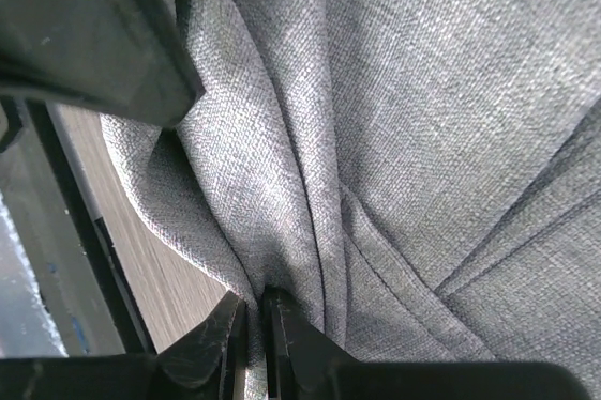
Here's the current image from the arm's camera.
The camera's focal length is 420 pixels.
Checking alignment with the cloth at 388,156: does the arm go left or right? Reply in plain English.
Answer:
Right, I think.
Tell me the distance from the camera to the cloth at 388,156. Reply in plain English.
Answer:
Somewhere near 112 mm.
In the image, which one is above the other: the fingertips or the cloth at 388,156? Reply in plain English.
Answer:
In the image, the cloth at 388,156 is above the fingertips.
